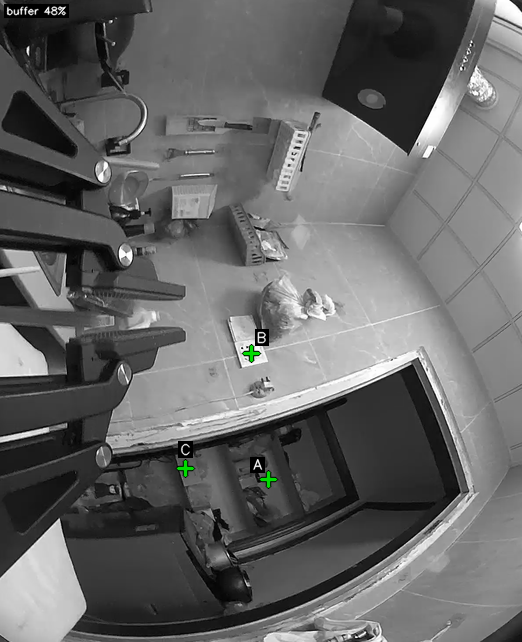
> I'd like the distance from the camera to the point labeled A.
approximately 5.9 feet
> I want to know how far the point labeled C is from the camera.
approximately 5.2 feet
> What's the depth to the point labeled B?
approximately 2.7 feet
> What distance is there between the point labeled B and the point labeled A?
approximately 4.9 feet
